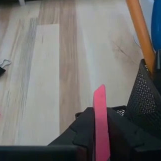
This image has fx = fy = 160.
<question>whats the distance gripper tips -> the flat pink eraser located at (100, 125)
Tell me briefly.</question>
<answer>The gap is 1.8 centimeters.</answer>
